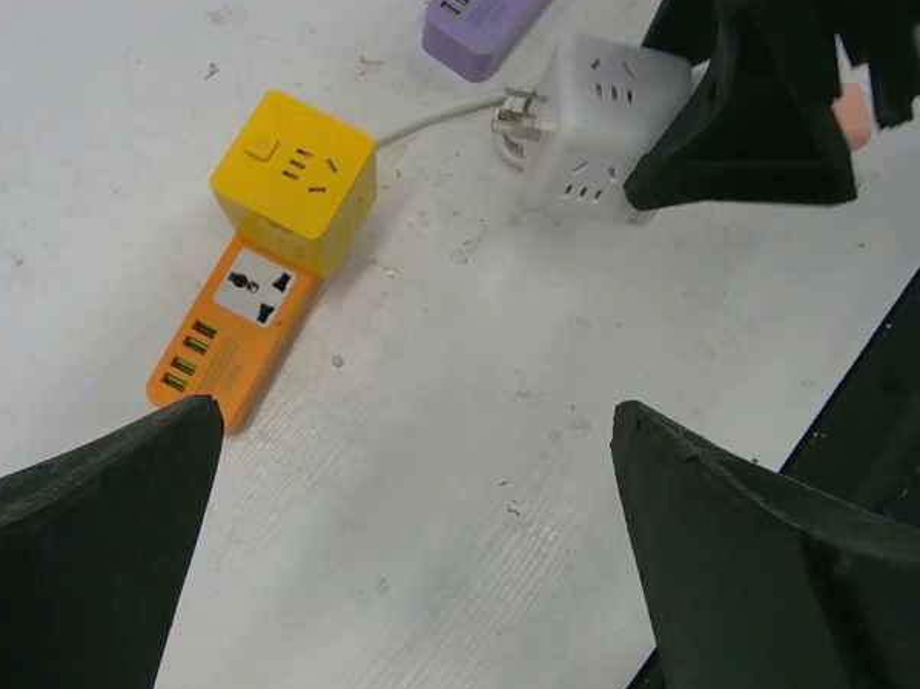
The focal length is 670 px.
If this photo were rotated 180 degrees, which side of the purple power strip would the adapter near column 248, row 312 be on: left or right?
Right.
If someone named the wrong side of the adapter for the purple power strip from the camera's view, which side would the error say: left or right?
Left.
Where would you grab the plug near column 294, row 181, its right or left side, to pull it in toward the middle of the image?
Right.
